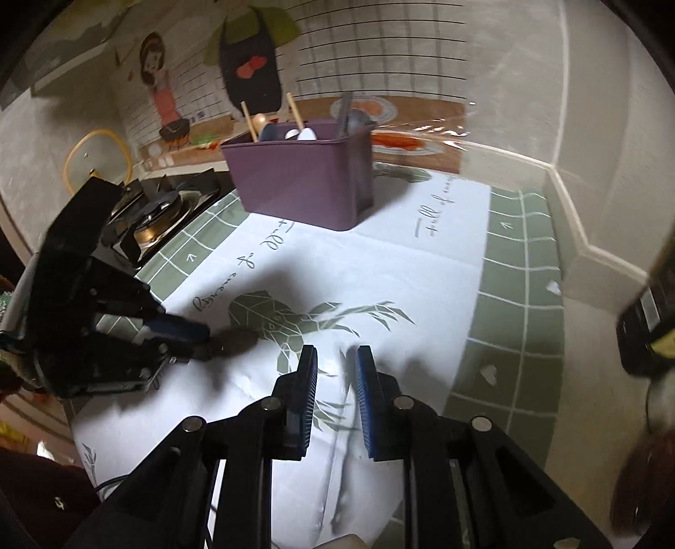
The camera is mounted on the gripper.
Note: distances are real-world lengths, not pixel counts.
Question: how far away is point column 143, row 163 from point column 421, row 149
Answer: My estimate is 1090 millimeters.

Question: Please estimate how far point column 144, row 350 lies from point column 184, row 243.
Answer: My estimate is 213 millimeters.

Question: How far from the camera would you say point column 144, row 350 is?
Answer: Its depth is about 136 millimeters.

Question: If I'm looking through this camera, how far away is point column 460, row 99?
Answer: Maybe 263 millimeters.

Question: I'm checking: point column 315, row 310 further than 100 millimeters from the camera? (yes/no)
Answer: yes

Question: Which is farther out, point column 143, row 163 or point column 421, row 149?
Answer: Point column 143, row 163 is deeper.

